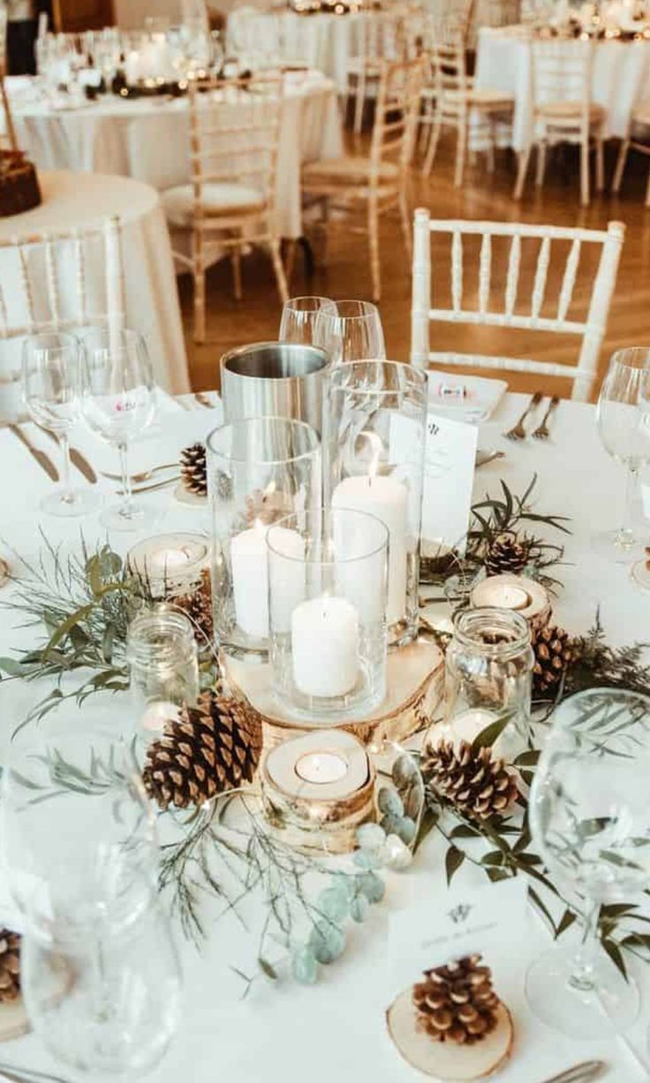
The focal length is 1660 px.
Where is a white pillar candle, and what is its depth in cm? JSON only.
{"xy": [392, 518], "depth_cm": 147.7}
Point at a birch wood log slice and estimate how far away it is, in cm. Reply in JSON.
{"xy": [368, 729], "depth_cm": 137.1}
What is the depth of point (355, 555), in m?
1.379
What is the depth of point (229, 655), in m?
1.458
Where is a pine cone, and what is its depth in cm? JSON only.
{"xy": [204, 752], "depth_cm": 131.6}
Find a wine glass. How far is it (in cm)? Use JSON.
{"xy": [118, 406], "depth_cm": 179.0}
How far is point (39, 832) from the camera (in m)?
1.169
